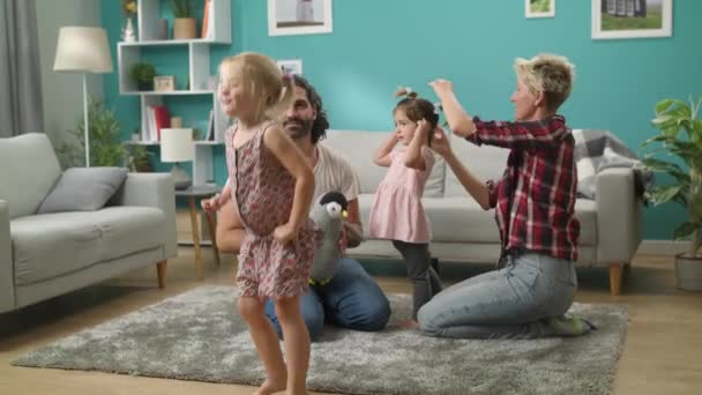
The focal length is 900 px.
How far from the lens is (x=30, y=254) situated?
3.38 m

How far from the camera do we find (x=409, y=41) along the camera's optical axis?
5.57 metres

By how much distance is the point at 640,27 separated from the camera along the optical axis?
16.7ft

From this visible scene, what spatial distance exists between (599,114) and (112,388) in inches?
136

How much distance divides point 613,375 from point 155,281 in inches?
103

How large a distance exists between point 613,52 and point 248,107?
3447 mm

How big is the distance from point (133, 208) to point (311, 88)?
1.55 meters

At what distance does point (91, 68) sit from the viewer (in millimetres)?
5137

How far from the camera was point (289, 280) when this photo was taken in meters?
2.31

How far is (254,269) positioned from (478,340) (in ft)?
3.72

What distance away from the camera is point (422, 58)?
5551 mm

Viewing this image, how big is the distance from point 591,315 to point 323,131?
1329 mm

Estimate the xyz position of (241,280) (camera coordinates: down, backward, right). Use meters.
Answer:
(0.22, -2.40, -0.29)

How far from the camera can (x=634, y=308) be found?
12.5 feet

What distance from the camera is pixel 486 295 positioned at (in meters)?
3.14

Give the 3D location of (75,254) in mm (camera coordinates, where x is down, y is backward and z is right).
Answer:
(234, -3674, -1126)

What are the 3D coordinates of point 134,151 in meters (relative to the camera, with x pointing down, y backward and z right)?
(-0.31, -6.16, -1.48)

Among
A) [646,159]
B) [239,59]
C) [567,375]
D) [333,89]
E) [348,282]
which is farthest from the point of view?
[333,89]

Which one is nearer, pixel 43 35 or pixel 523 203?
pixel 523 203

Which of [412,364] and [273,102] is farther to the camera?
[412,364]

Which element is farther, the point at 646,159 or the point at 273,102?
the point at 646,159

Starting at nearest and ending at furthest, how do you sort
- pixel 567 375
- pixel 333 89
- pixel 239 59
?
pixel 239 59, pixel 567 375, pixel 333 89

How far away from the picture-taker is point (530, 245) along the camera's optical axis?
3.06 meters
